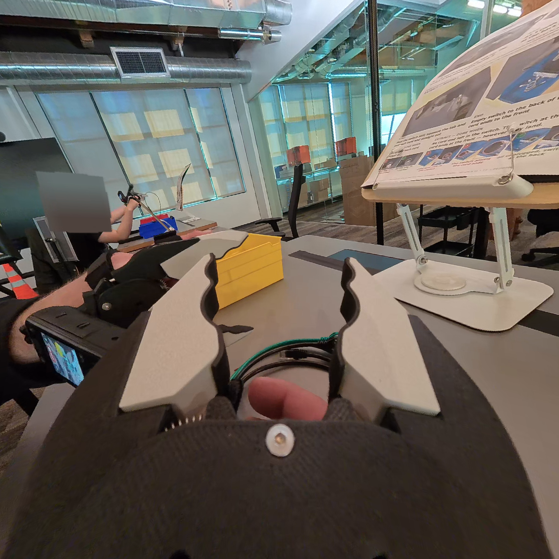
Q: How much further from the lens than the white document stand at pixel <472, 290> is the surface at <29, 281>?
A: 3.04 meters
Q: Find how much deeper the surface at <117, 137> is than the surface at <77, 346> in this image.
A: 4.03 meters
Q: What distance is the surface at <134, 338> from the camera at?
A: 0.08 meters
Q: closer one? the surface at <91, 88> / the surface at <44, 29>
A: The surface at <44, 29>
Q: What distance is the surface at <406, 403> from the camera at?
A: 0.06 meters
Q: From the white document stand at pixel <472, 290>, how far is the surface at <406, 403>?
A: 0.41 meters
